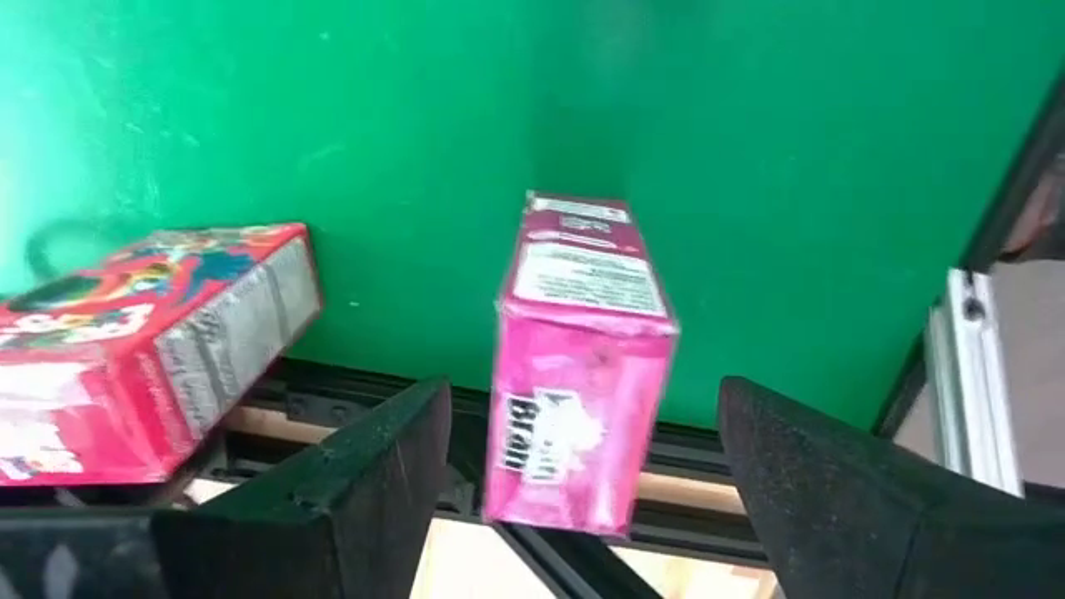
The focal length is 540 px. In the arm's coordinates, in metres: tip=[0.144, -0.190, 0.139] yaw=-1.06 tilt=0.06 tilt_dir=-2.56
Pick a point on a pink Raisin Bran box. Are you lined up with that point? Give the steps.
Pink Raisin Bran box: pixel (589, 330)
Going straight down, the gripper lands at: (579, 346)
Error right in the picture ≈ 0.002 m
Error up in the picture ≈ 0.004 m
Picture right, in the arm's axes = (cos(yaw), sin(yaw)) = (cos(-1.06), sin(-1.06)) = (0.489, -0.872)
Picture up, in the arm's axes = (-sin(yaw), cos(yaw)) = (0.872, 0.489)
Move = error right · picture right + error up · picture up = 0.002 · (0.489, -0.872) + 0.004 · (0.872, 0.489) = (0.004, 0.000) m
Target = tip + move = (0.144, -0.190) + (0.004, 0.000) = (0.148, -0.190) m
Length of the move = √(0.004² + 0.000²) = 0.004 m
Lined up (within 0.02 m)? 0.004 < 0.02, so yes
